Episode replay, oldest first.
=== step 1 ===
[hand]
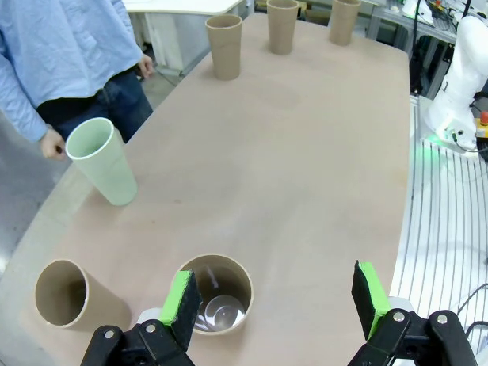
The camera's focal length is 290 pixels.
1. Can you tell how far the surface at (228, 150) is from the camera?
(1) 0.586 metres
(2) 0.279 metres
(1)
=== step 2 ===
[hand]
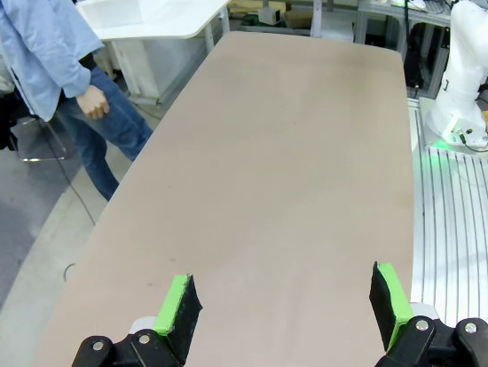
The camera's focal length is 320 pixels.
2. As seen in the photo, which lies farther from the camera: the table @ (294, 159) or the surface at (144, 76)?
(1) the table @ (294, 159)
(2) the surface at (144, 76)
(2)
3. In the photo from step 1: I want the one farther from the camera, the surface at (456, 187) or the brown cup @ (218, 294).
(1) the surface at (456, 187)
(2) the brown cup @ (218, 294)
(1)
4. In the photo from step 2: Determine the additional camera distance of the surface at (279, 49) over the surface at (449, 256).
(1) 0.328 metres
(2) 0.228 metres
(1)
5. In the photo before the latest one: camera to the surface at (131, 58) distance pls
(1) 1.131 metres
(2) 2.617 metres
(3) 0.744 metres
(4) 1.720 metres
(3)
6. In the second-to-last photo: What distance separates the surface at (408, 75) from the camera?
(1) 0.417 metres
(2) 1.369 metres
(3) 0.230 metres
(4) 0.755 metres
(4)
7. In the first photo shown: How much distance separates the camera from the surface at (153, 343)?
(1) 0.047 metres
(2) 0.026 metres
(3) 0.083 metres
(3)
